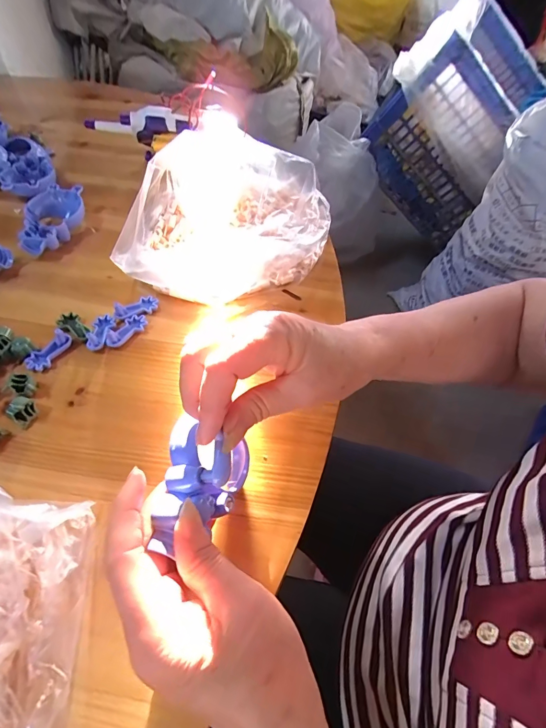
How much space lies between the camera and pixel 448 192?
4.281ft

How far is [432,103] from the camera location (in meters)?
1.093

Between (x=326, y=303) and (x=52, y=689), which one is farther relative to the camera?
(x=326, y=303)

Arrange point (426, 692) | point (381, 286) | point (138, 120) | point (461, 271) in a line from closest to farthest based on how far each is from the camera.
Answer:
point (426, 692) → point (138, 120) → point (461, 271) → point (381, 286)

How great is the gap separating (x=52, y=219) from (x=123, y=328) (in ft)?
0.700

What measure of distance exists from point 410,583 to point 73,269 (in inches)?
16.75

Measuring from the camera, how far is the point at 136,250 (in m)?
0.315

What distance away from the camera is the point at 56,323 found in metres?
0.322

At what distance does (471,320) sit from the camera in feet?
0.940

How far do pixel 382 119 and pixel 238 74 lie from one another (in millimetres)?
489

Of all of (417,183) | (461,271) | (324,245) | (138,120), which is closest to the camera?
(324,245)

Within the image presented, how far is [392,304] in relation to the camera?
5.105 ft

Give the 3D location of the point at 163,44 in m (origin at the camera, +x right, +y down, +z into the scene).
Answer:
(-0.334, -0.974, 1.100)

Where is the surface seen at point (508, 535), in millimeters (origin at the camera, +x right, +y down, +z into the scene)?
(143, 104, 218)

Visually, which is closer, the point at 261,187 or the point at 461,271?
the point at 261,187

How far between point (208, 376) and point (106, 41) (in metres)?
1.442

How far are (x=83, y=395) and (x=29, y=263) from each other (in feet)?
0.622

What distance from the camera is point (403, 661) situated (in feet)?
0.849

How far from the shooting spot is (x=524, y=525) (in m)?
0.214

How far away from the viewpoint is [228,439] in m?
0.188

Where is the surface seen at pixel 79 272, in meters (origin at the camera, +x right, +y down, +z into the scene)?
(-0.200, -0.094, 0.372)

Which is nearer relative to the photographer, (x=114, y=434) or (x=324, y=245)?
(x=114, y=434)

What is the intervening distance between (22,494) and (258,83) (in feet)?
4.387
